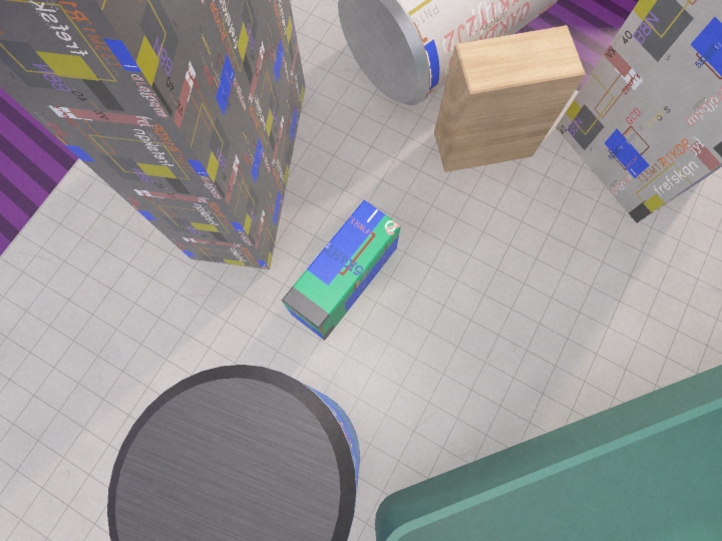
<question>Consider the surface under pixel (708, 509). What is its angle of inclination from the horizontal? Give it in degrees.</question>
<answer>0°</answer>
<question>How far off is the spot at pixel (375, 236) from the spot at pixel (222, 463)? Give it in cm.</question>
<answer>13 cm</answer>
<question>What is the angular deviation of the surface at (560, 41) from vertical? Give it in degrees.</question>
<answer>90°</answer>
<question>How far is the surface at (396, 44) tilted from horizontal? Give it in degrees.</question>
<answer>90°</answer>
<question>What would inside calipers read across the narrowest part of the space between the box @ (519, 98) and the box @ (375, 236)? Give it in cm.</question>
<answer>5 cm</answer>
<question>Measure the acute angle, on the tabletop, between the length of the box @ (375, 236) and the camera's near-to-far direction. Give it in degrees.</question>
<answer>39°</answer>
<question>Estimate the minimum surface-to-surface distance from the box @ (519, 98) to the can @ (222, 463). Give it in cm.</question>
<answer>14 cm</answer>
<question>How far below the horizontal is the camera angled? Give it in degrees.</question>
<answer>74°</answer>
